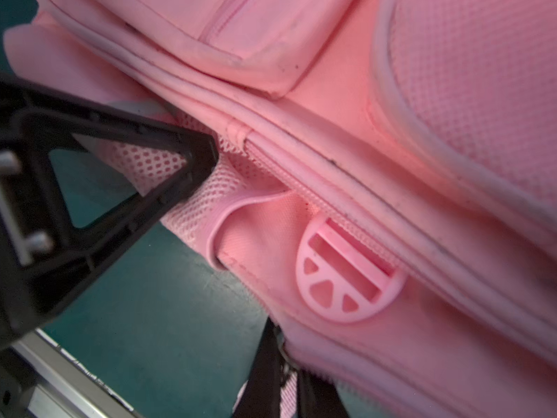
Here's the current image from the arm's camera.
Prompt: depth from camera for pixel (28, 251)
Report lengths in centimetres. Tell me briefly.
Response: The range from the camera to pixel (28, 251) is 5.3 centimetres.

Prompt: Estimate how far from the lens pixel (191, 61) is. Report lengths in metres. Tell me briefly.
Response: Pixel (191, 61) appears at a camera distance of 0.090 metres.

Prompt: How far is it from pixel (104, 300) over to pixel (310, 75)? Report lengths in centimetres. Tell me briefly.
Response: Between pixel (104, 300) and pixel (310, 75), the distance is 19.3 centimetres.

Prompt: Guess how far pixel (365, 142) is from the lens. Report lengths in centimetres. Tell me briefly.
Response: The camera is separated from pixel (365, 142) by 7.7 centimetres.

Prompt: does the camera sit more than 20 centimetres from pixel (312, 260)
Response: No.

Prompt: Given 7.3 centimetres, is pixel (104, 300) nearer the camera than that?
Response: No.

